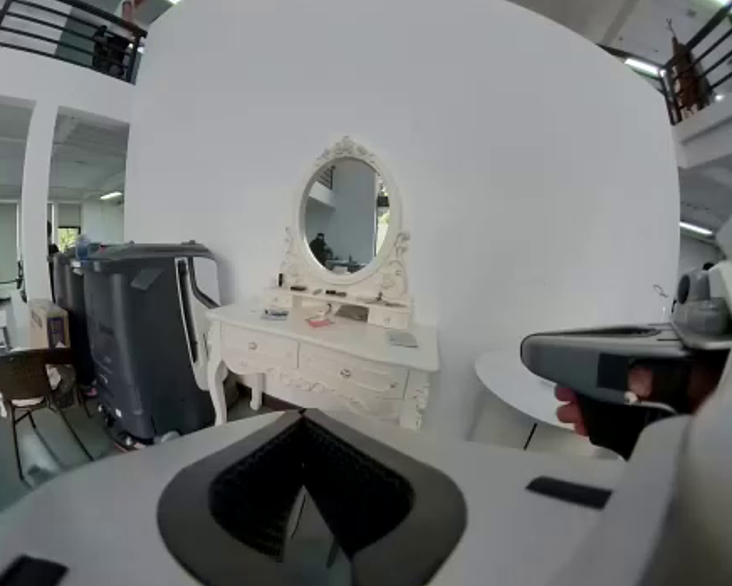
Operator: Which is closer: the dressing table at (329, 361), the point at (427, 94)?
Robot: dressing table at (329, 361)
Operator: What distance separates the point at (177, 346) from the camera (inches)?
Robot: 38.8
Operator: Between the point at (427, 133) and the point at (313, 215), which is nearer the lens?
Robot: point at (427, 133)
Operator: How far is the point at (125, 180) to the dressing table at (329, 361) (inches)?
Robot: 105.7
